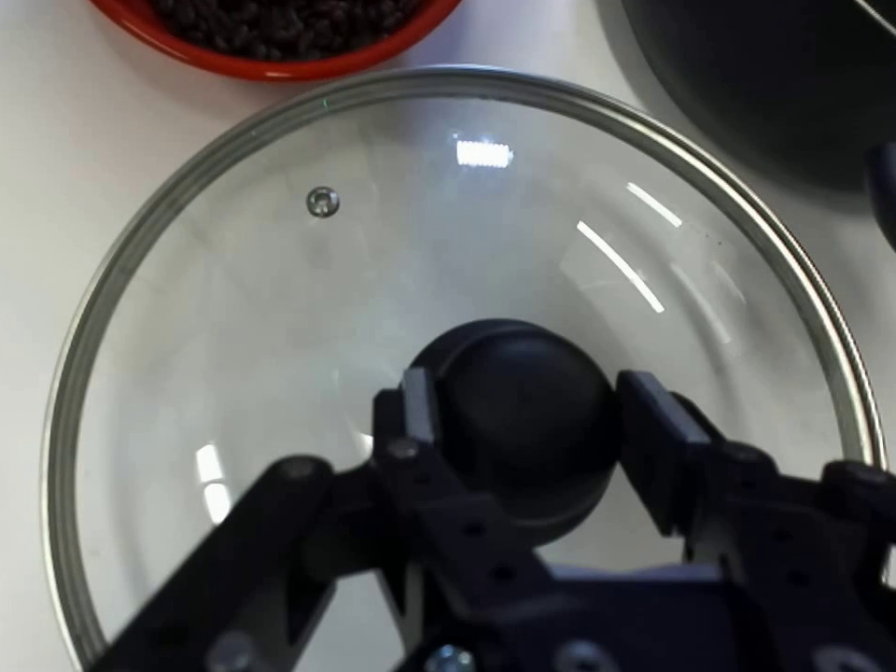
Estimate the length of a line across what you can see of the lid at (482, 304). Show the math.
Actual size: about 24.2 cm
Opposite edges: (49, 413), (784, 229)
Apparent size = sqrt((784 - 49)^2 + (413 - 229)^2) = 758 px
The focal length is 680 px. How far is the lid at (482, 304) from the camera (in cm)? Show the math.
Depth = focal length * actual size / apparent size = 680 * 24.2 / 758 = 21.7 cm
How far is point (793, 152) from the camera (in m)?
0.279
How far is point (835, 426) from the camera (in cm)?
22.3
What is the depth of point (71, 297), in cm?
26.3
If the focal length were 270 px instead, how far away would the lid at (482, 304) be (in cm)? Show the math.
Depth = focal length * actual size / apparent size = 270 * 24.2 / 758 = 8.6 cm
